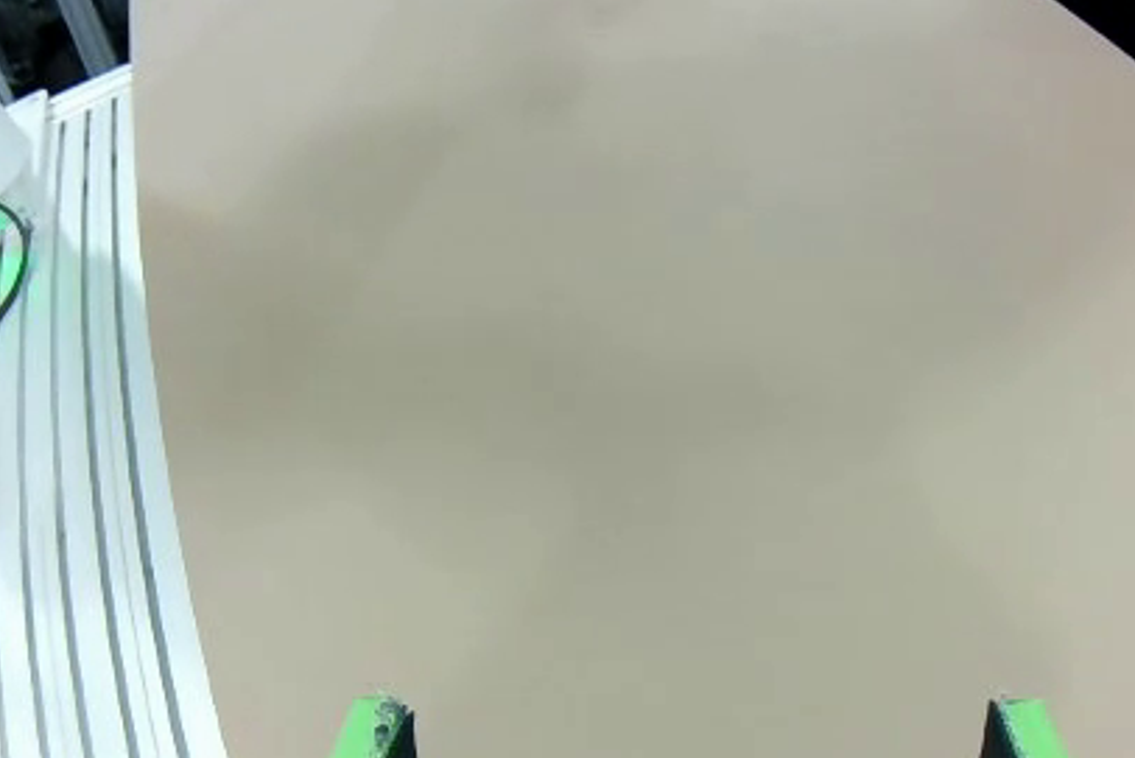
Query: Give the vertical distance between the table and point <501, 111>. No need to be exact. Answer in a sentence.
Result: Its height is 0 cm.
